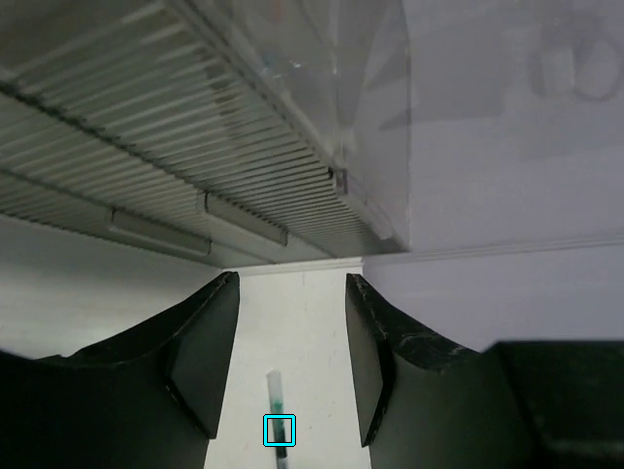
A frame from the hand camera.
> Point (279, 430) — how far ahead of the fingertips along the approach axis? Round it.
about 0.01 m
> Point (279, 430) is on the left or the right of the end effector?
left
